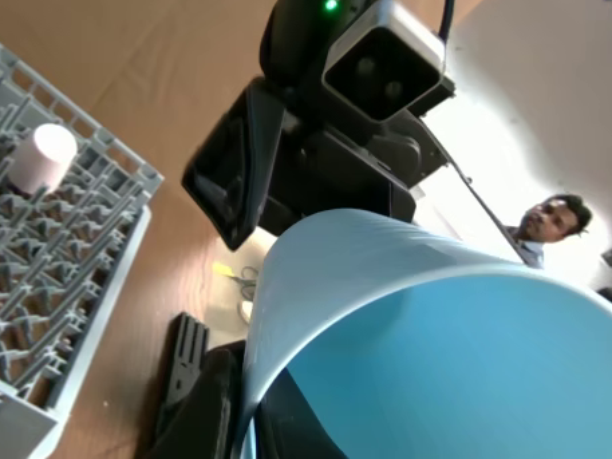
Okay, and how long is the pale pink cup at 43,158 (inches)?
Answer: 4.2 inches.
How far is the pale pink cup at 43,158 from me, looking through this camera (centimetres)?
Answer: 55.2 centimetres.
